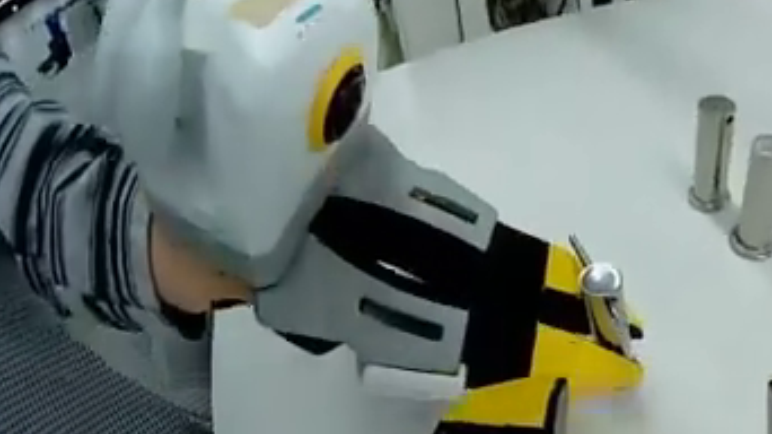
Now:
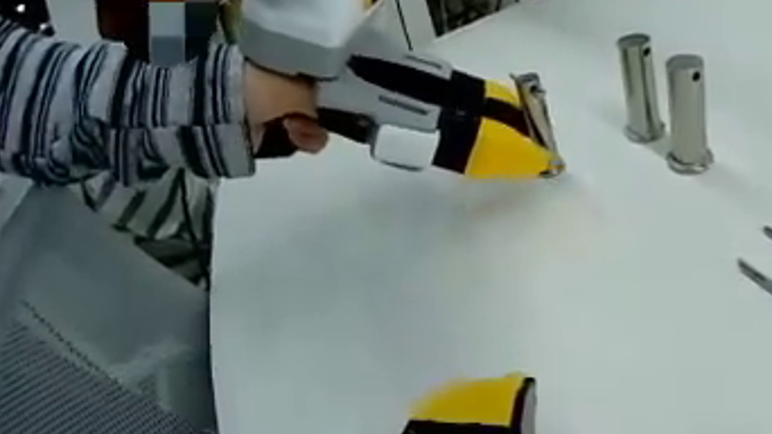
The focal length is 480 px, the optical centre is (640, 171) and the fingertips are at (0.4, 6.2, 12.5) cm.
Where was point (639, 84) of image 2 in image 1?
[714, 150]
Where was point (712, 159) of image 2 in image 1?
out of view
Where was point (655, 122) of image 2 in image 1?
[721, 190]
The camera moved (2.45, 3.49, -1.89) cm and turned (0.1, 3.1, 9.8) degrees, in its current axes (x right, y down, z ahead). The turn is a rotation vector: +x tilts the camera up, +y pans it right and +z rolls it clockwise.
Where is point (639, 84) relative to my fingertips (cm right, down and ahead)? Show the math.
Match in image 1: (714, 150)
Lens distortion: small
Without the rotation = (714, 150) rotated by (-0.1, -3.1, -9.8) degrees = (683, 141)
Shift in y = 141 - 84 = 57 px
Pixels from centre = 141 - 171 = -30 px
Depth = (focal length × move down - pixels from centre × move ahead) / shift = (480 × 3.49 - (-30) × (-1.89)) / 57 = (1675.2 - 56.7) / 57 = 1618.5 / 57 = 28.4 cm
Right of the camera = (x - centre x) × depth / focal length = (639 - 640) × 28.4 / 480 = -0.1 cm
Down from the camera = (y - centre y) × depth / focal length = (84 - 171) × 28.4 / 480 = -5.1 cm
Offset = (right, down, depth) - fingertips = (-0.1, -5.1, 28.4) - (0.4, 6.2, 12.5) = (-0.5, -11.3, 15.9) cm
Would closing now pinch that exact spot? no
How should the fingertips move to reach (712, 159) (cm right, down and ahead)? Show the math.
Match in image 1: out of view, so can't triangulate
Depth ≈ 27.5 cm
Right of the camera = (x - centre x) × depth / focal length = (712 - 640) × 27.5 / 480 = 4.1 cm
Down from the camera = (y - centre y) × depth / focal length = (159 - 171) × 27.5 / 480 = -0.7 cm
Offset = (right, down, depth) - fingertips = (4.1, -0.7, 27.5) - (0.4, 6.2, 12.5) = (3.7, -6.9, 15.0) cm
Would closing now pinch that exact spot? no
